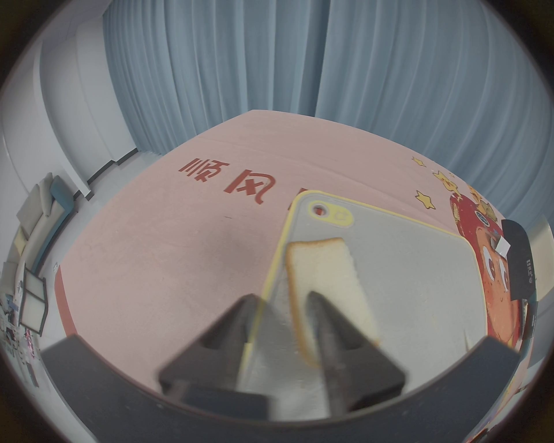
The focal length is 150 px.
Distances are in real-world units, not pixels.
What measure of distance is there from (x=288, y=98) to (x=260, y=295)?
0.98 metres

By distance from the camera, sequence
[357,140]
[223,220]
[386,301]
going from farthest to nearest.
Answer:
[357,140], [223,220], [386,301]

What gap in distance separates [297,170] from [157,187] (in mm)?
186

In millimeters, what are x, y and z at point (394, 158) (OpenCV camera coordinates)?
(230, -126, 238)

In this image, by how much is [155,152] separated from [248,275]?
2.47 m

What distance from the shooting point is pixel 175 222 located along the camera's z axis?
131 mm

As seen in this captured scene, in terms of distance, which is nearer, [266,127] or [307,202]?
[307,202]

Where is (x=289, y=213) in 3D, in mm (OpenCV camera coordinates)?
(11, -8, 137)

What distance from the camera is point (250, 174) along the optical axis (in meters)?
0.18

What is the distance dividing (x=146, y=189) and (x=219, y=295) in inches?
7.25

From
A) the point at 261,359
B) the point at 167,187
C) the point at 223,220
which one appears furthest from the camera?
the point at 167,187

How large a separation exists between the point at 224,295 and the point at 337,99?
0.93 meters

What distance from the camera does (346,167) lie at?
196 mm

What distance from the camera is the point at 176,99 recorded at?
96.0 centimetres

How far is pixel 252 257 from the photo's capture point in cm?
11.1

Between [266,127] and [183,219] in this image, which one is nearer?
[183,219]

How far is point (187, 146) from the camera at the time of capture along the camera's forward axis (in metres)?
0.24

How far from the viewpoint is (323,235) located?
0.397ft

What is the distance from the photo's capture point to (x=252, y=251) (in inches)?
4.48

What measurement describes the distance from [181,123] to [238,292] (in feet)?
5.68

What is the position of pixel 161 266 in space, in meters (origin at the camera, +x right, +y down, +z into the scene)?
(-0.096, 0.037, 0.103)

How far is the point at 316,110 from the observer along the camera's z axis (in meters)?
0.68

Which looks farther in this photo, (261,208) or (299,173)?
(299,173)
